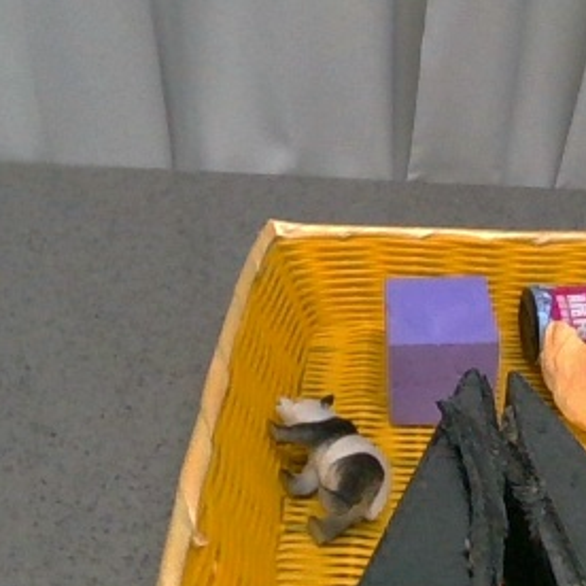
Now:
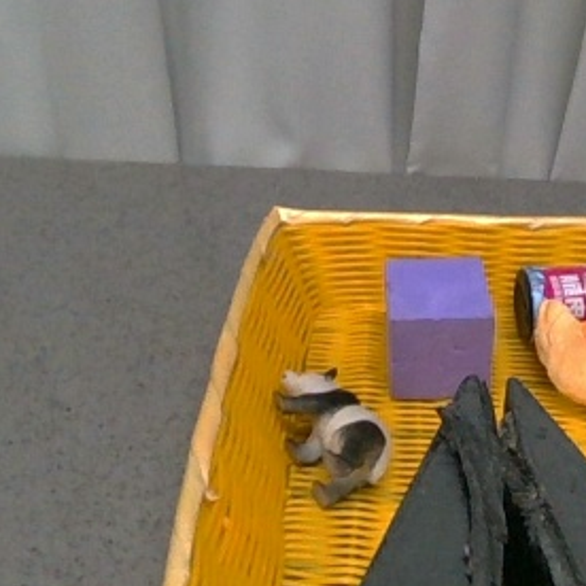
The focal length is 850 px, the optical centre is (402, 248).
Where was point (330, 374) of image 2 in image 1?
[326, 401]
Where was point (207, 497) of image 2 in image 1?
[195, 543]
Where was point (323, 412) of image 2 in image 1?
[319, 443]
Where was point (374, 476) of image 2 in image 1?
[373, 512]
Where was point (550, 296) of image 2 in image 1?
[557, 317]
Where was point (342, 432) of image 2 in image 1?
[339, 465]
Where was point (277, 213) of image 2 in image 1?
[272, 226]
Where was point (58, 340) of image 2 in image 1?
[43, 359]
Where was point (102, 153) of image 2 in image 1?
[93, 159]
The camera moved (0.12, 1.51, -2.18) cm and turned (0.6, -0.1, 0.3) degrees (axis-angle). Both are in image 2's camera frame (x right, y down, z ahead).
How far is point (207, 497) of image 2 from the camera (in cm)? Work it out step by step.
Match in image 1: (195, 543)
Lens distortion: small
Corrected for the turn = (195, 543) rotated by (-0.6, 0.1, -0.3) degrees = (197, 554)
Shift in y = 554 − 497 = 57 px
Pixels from centre = 554 − 248 = 306 px
Depth = (focal length × move down − pixels from centre × move ahead) / shift = (850 × 1.51 − 306 × (-2.18)) / 57 = (1283.5 − (-667.08)) / 57 = 1950.58 / 57 = 34.2 cm
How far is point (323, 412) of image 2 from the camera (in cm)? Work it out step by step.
Match in image 1: (319, 443)
Lens distortion: small
Corrected for the turn = (319, 443) rotated by (-0.6, 0.1, -0.3) degrees = (321, 453)
Shift in y = 453 − 412 = 41 px
Pixels from centre = 453 − 248 = 205 px
Depth = (focal length × move down − pixels from centre × move ahead) / shift = (850 × 1.51 − 205 × (-2.18)) / 41 = (1283.5 − (-446.9)) / 41 = 1730.4 / 41 = 42.2 cm
